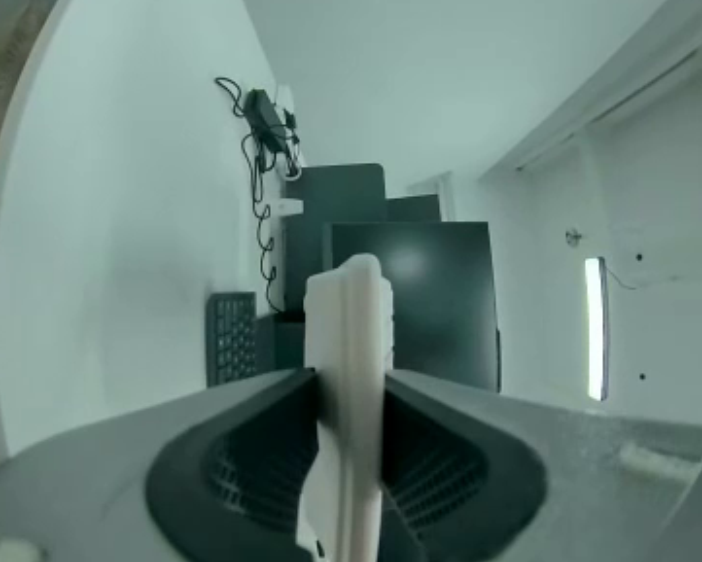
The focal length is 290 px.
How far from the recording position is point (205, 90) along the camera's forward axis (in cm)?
26.9

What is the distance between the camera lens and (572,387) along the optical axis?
9.241 feet

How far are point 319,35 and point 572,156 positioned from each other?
10.113 feet

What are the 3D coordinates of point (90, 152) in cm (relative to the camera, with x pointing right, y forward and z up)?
(-16.9, 13.7, 7.6)

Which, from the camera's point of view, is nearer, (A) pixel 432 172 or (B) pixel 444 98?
(B) pixel 444 98

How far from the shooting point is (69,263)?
0.134 meters

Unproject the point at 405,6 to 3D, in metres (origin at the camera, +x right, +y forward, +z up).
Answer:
(0.255, 0.906, 1.150)

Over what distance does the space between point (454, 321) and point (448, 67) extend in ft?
5.026

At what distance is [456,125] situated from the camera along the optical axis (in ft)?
6.488

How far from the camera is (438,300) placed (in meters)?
0.503

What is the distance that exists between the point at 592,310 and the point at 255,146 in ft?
8.643

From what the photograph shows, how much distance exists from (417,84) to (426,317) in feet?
5.162

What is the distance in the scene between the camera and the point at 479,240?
1.698 ft

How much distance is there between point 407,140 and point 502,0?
1335 mm

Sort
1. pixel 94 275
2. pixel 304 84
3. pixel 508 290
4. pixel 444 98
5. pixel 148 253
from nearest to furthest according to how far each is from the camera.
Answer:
pixel 94 275, pixel 148 253, pixel 304 84, pixel 444 98, pixel 508 290

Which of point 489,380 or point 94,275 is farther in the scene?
point 489,380

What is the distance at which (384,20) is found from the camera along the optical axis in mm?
975

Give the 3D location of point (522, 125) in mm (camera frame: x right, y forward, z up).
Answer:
(1468, 2051, 1245)

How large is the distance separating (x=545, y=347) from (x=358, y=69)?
3.545 meters

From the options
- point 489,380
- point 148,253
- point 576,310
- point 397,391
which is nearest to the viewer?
point 397,391

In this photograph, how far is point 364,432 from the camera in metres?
0.096

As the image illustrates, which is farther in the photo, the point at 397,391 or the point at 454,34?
the point at 454,34

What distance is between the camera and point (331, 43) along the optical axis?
108.9cm
